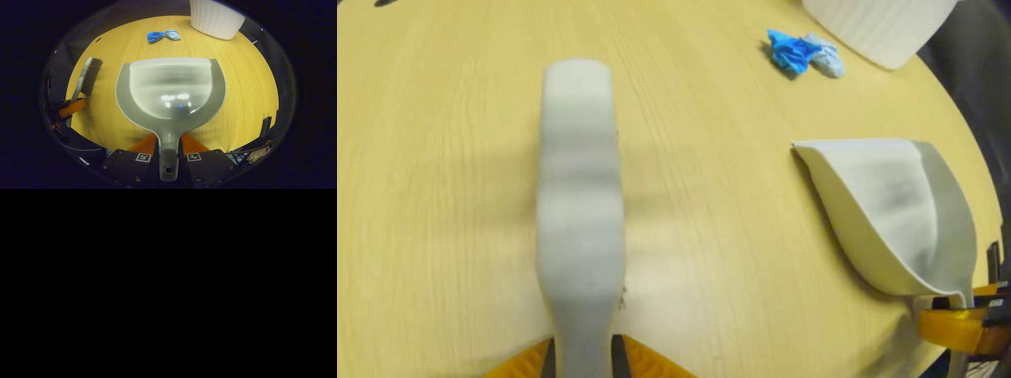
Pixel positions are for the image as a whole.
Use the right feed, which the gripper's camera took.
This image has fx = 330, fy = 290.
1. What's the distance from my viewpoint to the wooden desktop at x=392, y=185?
5.5 inches
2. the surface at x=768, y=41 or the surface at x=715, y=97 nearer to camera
the surface at x=715, y=97
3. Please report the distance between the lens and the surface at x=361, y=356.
3.4 inches
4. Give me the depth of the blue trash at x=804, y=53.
11.1 inches
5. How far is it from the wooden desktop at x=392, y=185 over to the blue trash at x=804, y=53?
14.7 inches
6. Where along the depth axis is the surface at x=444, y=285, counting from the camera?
5.0 inches
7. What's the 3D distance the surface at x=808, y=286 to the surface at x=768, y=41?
10.9 inches
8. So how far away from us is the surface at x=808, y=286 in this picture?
7.4 inches
